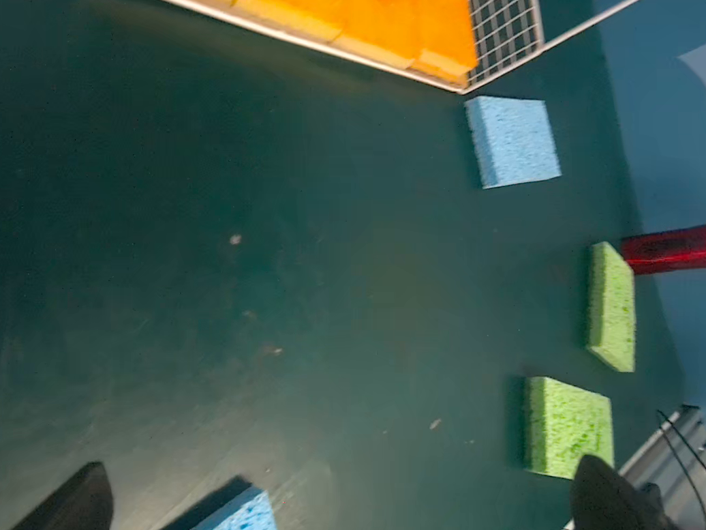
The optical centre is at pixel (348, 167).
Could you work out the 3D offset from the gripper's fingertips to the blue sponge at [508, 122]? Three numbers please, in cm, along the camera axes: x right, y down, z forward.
15.7, -13.4, 33.3
